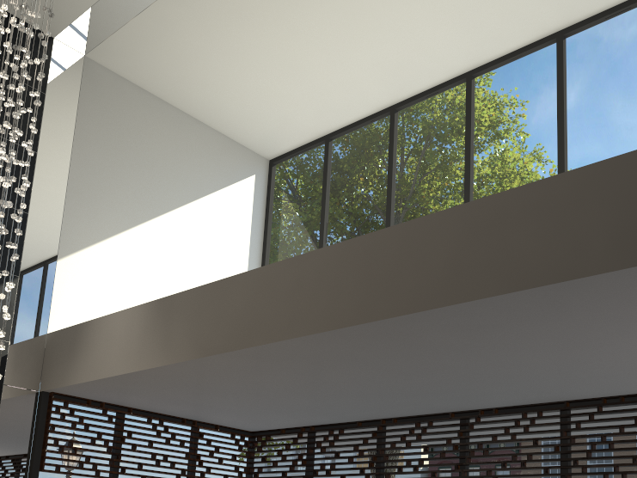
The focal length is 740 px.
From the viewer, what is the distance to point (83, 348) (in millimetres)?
5764

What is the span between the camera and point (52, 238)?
6553 millimetres

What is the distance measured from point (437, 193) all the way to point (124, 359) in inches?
127

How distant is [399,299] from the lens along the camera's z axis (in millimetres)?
3712

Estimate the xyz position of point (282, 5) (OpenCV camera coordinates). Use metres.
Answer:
(-0.29, -1.84, 6.55)

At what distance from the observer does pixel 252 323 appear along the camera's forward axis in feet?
14.6

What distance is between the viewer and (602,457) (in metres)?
4.91

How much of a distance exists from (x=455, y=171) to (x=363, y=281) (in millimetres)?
3201

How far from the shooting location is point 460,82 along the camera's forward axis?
7.19m

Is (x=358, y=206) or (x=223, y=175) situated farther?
(x=223, y=175)

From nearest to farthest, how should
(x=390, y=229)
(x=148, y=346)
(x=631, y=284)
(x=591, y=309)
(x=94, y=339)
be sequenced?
(x=631, y=284), (x=591, y=309), (x=390, y=229), (x=148, y=346), (x=94, y=339)

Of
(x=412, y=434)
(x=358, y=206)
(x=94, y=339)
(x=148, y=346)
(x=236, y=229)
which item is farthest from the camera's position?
(x=236, y=229)

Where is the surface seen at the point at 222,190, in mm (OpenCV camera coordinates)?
(-1016, -490, 8164)

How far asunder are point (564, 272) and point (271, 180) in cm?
581

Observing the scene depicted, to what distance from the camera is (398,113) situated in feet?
25.0

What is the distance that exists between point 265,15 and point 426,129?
1773 mm

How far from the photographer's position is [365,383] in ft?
16.8

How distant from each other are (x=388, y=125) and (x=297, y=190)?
126cm

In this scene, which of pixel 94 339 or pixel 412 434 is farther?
pixel 412 434

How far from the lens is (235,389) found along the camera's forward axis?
218 inches

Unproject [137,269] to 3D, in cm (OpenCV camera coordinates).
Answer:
(-169, 29, 711)

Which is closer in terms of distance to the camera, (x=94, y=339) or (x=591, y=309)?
(x=591, y=309)

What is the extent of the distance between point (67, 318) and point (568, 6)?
4.83 metres
